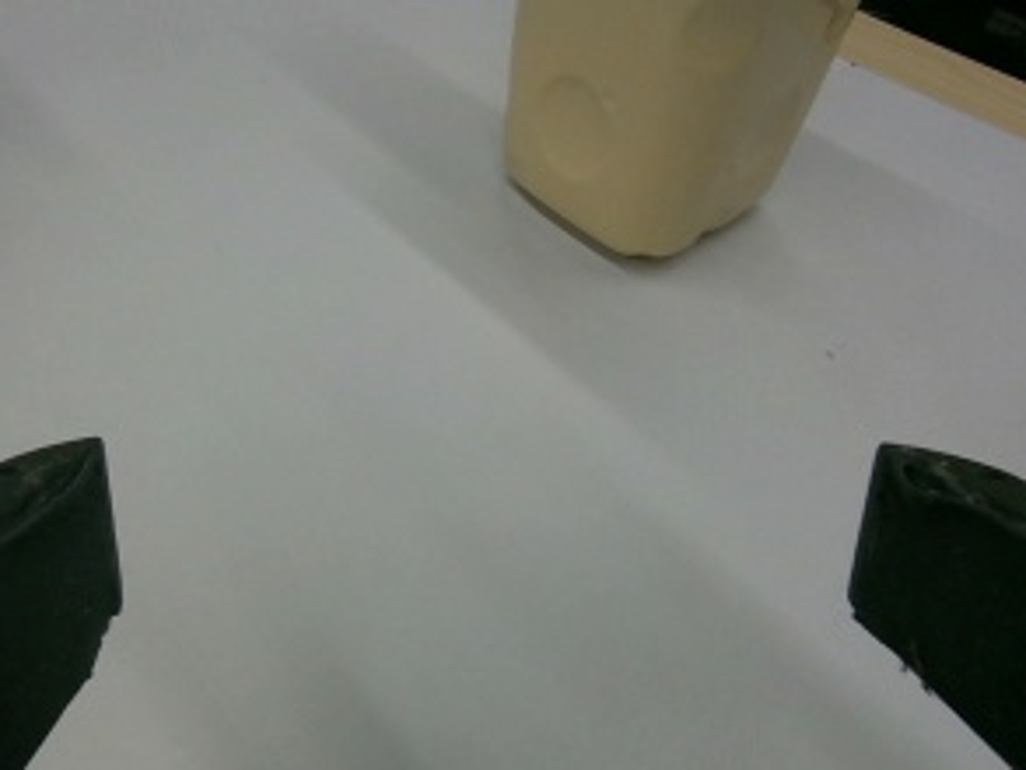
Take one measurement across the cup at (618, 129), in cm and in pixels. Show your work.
Physical span ≈ 9.6 cm
Endpoints: (505, 129), (800, 129)
Span in pixels = 800 - 505 = 295 px
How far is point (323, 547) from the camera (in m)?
0.199
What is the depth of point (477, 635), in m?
0.186
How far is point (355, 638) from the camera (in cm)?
18.5
